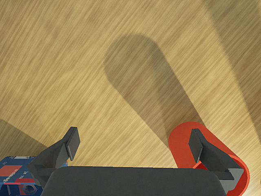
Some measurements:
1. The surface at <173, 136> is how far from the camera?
About 27 cm.
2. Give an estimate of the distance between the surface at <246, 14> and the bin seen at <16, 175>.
About 43 cm.
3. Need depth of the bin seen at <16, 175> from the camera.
About 25 cm.
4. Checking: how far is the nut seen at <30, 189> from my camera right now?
About 31 cm.
